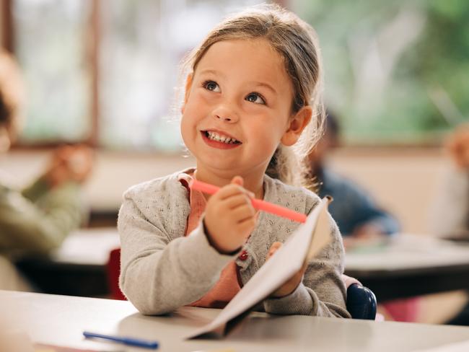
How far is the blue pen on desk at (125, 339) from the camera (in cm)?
107.4
